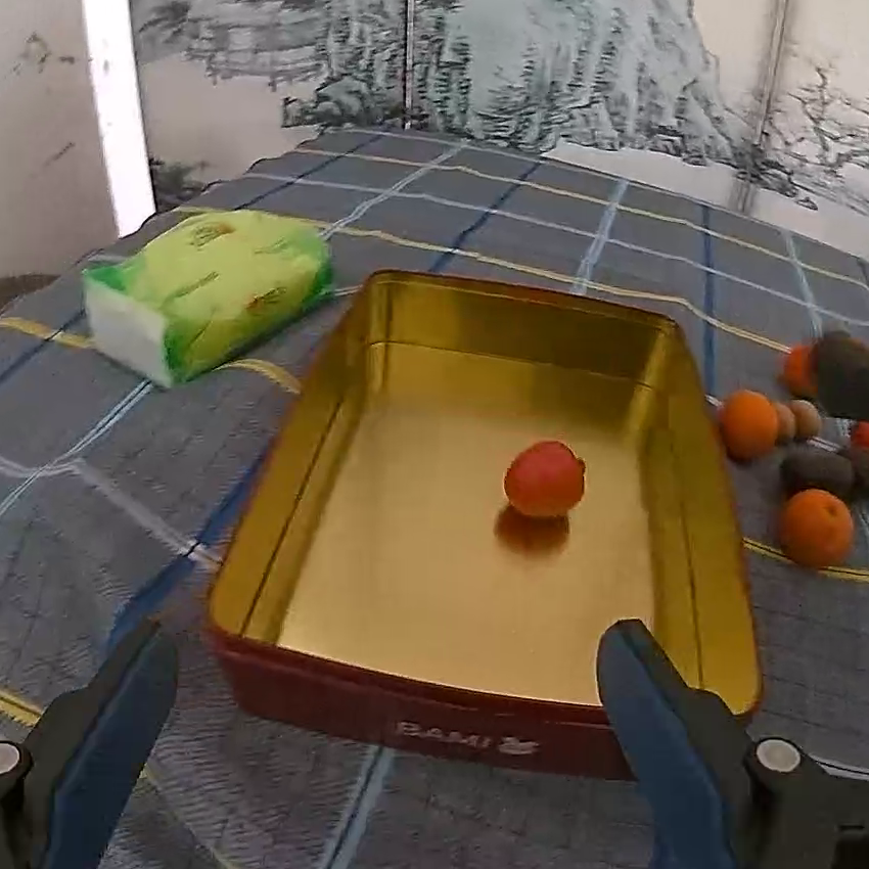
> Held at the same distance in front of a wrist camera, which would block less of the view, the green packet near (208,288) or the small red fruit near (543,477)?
the small red fruit
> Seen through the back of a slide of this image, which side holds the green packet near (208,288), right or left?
right
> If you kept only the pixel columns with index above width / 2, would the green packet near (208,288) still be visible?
no
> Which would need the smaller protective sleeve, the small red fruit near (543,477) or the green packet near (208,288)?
the small red fruit
